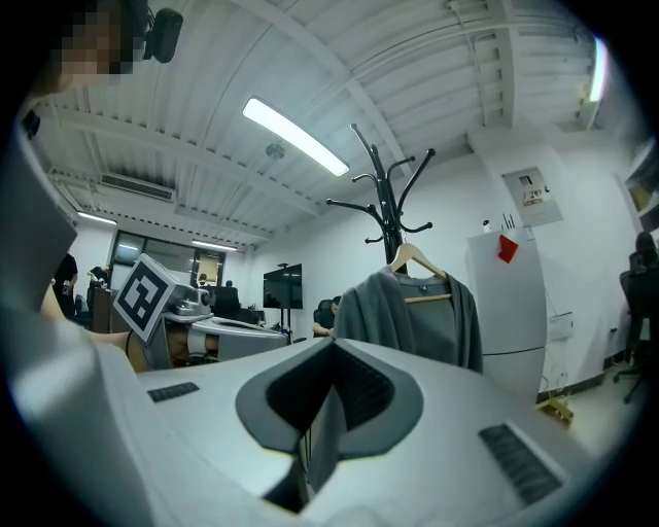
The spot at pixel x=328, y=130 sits 138 centimeters from the camera.
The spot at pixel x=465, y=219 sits 130 centimeters from the camera.
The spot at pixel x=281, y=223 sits 346 centimeters from the camera.
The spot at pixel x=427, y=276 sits 150 centimeters from the camera.
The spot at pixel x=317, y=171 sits 200 centimeters from the camera.
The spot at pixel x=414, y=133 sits 133 centimeters from the camera.
